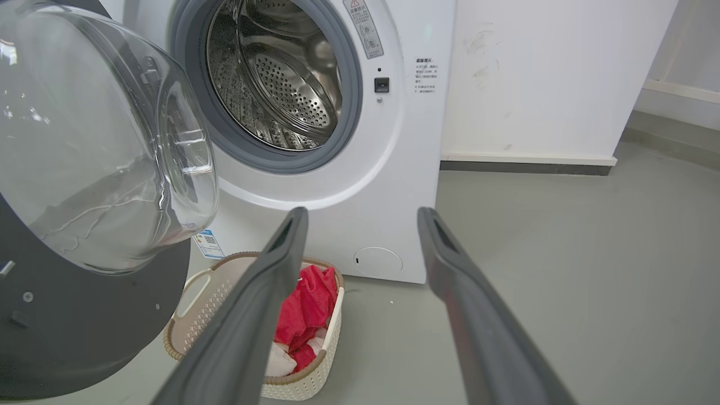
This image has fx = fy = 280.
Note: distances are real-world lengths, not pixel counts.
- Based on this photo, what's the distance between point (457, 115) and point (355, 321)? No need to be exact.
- Roughly 773 millimetres
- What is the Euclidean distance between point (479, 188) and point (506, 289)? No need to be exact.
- Roughly 435 millimetres
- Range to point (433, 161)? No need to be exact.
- Roughly 461 millimetres
